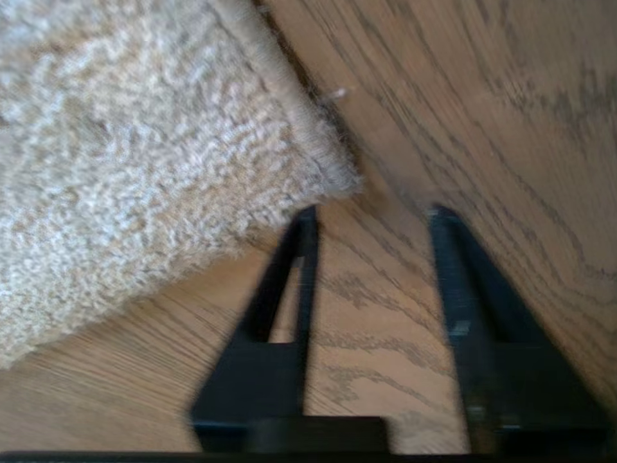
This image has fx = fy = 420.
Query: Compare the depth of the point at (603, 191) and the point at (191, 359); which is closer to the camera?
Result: point at (603, 191)
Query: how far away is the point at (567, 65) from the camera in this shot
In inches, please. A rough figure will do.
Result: 5
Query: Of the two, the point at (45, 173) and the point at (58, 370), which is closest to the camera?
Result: point at (45, 173)
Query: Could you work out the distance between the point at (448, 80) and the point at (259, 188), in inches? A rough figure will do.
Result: 3
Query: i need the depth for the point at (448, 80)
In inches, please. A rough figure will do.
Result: 5
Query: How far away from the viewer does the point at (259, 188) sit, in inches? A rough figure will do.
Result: 6
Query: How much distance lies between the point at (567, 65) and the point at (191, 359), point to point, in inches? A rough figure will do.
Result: 9
